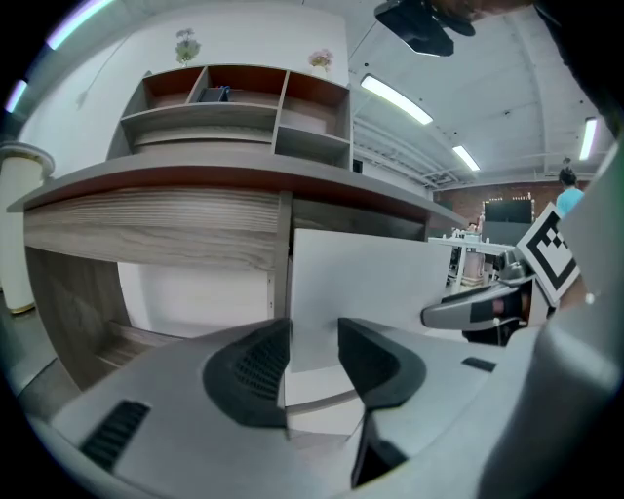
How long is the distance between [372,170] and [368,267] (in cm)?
364.0

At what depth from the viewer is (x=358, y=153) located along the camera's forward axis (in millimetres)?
2553

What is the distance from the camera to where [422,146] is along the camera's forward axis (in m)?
2.036

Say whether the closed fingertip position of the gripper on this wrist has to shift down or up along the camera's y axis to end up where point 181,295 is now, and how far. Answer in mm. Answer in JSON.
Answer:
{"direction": "down", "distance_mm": 72}

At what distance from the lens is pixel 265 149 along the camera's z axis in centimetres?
37.3

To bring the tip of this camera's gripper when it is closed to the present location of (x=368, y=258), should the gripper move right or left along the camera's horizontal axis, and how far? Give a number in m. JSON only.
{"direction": "right", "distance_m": 0.031}

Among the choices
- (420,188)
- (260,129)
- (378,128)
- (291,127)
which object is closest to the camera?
(291,127)

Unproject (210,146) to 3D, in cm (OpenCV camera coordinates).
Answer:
(-30.4, -30.5, 32.8)

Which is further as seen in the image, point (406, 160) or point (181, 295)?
point (406, 160)

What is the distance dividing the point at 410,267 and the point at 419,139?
10.395 feet

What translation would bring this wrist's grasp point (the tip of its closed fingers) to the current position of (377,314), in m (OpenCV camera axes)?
(0.043, -0.002, -0.003)

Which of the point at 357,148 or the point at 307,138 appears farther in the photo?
the point at 357,148

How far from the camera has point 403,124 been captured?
5.399 ft

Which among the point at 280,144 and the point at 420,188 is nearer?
the point at 280,144

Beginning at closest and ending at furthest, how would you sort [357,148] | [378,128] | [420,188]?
[378,128] < [357,148] < [420,188]

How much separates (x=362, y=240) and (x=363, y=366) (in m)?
0.079

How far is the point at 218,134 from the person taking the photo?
317mm

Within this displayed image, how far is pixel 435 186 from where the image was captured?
3269 mm

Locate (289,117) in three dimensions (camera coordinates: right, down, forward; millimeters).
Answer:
(-79, -430, 378)

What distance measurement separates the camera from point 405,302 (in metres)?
0.115

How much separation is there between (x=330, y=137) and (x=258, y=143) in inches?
8.22

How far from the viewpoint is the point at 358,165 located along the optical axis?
2.872 m

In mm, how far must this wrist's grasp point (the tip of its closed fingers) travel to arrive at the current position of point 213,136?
524

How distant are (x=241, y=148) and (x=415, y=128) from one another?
2768 millimetres

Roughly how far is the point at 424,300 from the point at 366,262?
0.086m

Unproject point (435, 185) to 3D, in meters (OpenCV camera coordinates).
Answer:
(3.374, -1.797, 3.219)

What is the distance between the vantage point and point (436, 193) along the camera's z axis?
342.0 centimetres
